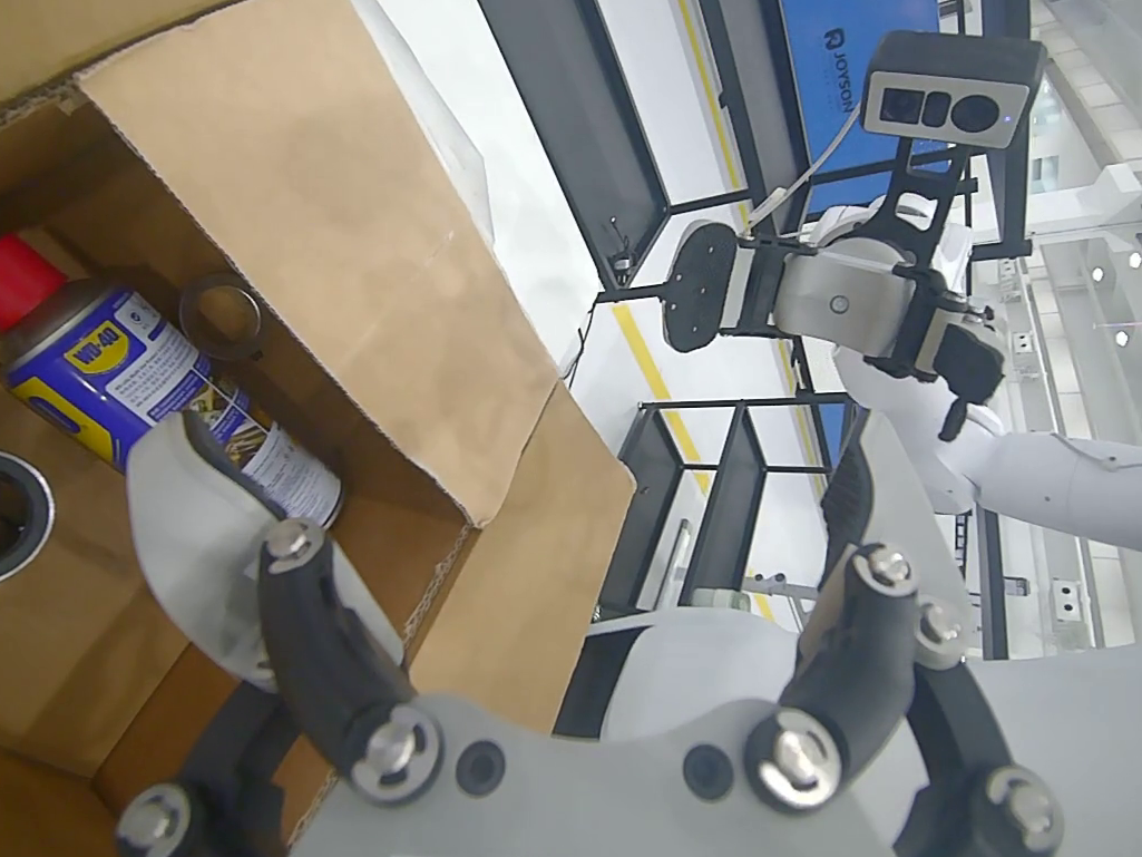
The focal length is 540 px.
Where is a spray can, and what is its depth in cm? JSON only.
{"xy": [89, 357], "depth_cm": 21.0}
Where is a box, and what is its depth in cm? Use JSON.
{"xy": [243, 127], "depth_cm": 17.6}
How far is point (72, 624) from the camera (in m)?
0.244
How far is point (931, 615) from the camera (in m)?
0.078
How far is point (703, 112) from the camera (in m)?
2.693
